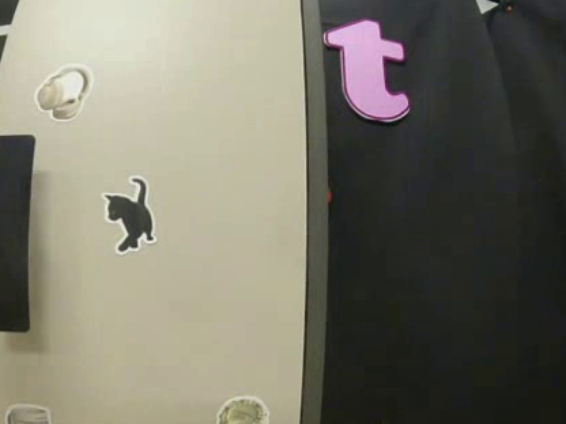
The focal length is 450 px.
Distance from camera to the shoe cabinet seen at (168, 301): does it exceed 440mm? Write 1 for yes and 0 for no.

0

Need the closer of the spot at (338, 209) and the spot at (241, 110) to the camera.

spot at (241, 110)

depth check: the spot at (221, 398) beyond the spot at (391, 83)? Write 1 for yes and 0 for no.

0

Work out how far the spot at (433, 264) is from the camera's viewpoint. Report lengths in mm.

959

